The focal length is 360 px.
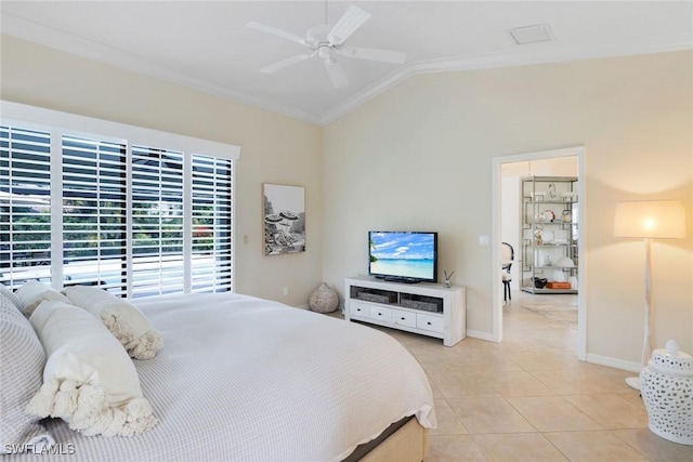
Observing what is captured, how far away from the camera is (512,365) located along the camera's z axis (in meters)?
3.36

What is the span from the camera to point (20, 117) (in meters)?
2.89

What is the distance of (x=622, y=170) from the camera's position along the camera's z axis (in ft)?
10.6

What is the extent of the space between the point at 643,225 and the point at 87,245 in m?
4.82

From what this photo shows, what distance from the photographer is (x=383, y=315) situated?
4.41 metres

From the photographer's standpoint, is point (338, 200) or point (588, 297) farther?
point (338, 200)

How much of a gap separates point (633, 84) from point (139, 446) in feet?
14.1

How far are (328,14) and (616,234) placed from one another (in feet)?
10.2

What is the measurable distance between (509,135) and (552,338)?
238cm

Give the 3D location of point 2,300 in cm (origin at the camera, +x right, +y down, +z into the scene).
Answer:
(-127, 26, 132)

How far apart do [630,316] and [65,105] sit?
538 cm

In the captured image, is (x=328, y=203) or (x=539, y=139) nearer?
(x=539, y=139)

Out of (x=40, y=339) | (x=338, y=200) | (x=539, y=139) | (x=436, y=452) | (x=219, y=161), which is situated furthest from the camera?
(x=338, y=200)

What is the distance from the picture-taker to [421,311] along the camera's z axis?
4078 millimetres

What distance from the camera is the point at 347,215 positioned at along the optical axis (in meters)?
5.33

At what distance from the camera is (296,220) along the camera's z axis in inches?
203

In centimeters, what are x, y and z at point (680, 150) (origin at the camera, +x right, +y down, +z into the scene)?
(281, -67, 300)

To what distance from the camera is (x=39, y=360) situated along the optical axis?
106 centimetres

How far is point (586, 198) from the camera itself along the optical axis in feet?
11.1

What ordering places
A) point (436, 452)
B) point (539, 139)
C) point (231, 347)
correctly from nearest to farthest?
point (231, 347) → point (436, 452) → point (539, 139)

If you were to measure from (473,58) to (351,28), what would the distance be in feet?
7.59

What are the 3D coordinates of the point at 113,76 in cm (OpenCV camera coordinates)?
(-225, -149, 343)

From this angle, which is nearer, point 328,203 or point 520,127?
point 520,127
